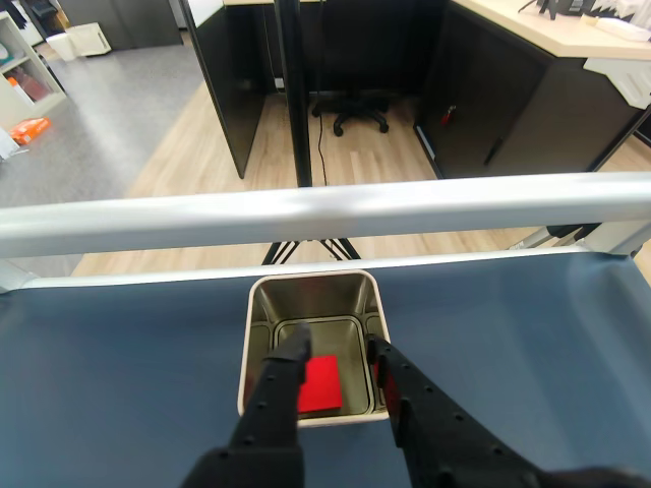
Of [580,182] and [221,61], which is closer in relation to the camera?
[580,182]

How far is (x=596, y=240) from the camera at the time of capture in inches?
10.17

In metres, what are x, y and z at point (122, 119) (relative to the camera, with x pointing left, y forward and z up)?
(1.708, 2.170, 1.087)

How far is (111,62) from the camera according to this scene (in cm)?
289.8

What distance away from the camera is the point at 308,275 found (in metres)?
0.17

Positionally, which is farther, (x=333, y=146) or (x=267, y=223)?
(x=333, y=146)

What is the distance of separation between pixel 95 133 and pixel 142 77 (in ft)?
3.24

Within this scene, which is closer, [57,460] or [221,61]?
[57,460]

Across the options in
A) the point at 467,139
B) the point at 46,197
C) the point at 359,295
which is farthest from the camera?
the point at 46,197

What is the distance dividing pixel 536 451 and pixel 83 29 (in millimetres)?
5164

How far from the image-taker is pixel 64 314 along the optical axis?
251 millimetres

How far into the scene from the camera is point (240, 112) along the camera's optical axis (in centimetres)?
155.3

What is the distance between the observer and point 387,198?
20.2cm

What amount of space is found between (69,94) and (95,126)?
880mm

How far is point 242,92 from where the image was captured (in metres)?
1.58

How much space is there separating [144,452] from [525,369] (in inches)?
12.50

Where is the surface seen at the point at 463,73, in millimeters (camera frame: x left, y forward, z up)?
(-713, 1225, 839)

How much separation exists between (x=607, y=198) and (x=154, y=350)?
0.40 meters

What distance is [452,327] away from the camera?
23.0cm

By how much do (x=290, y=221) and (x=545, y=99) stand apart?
1106 mm

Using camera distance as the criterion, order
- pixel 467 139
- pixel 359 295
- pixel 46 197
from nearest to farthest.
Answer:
pixel 359 295, pixel 467 139, pixel 46 197

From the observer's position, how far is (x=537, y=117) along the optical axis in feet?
2.88

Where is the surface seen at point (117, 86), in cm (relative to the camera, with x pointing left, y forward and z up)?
(205.6, 253.5, 161.0)
